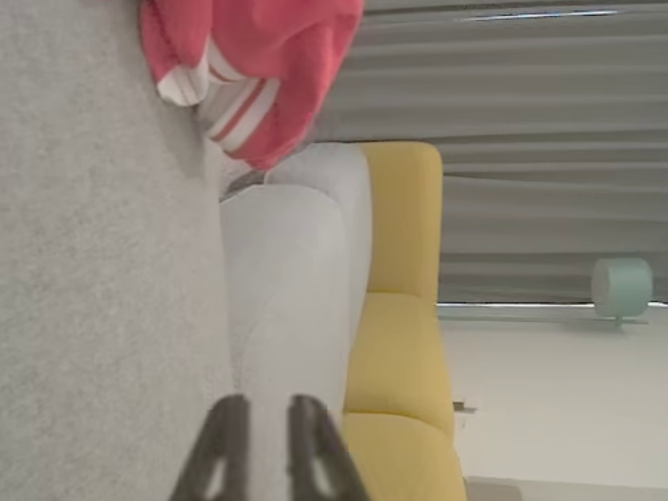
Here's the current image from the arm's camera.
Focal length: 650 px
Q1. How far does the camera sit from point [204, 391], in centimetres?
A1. 34.1

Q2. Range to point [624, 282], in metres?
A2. 3.300

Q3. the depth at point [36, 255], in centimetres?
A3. 18.8

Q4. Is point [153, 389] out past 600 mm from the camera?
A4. Nope.

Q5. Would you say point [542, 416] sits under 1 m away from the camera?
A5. Nope.

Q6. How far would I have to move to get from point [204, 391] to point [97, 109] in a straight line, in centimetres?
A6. 16.6

